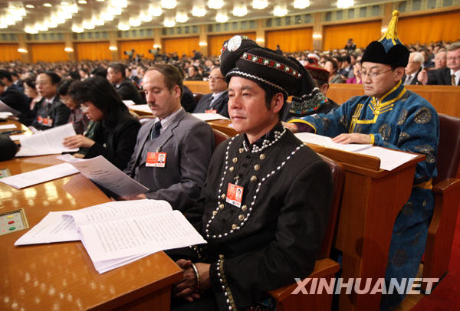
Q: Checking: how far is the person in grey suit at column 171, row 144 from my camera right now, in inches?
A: 69.9 in
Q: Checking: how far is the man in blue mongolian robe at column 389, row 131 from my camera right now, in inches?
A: 72.7 in
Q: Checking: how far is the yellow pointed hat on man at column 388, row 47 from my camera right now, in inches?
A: 72.3 in
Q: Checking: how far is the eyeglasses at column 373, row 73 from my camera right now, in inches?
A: 73.7 in
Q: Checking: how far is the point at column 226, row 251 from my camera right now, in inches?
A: 51.8 in
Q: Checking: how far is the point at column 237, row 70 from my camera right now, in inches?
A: 50.1 in
